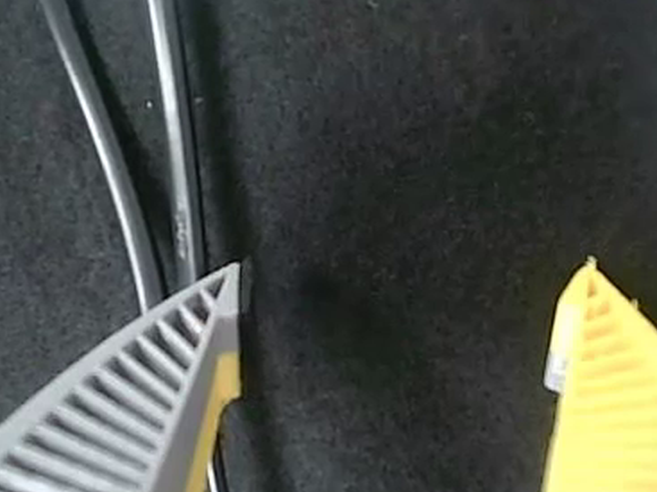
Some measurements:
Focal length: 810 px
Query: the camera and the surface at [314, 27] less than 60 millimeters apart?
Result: no
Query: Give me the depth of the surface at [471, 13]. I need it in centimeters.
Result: I'd estimate 11.6 centimeters.
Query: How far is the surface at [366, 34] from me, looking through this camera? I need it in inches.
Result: Its depth is about 4.7 inches.
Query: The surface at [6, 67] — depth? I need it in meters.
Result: That's 0.134 meters.
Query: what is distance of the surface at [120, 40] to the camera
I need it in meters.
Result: 0.129 meters, roughly.
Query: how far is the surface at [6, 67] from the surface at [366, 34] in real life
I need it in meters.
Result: About 0.062 meters apart.
